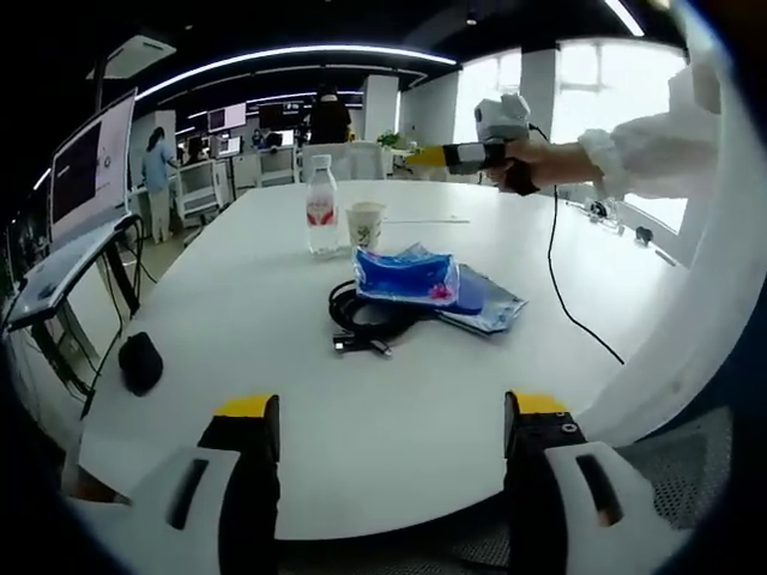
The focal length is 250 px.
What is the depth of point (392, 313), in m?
0.309
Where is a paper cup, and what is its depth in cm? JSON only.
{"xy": [366, 215], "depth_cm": 40.9}
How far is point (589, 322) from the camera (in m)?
0.314
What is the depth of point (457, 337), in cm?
28.9
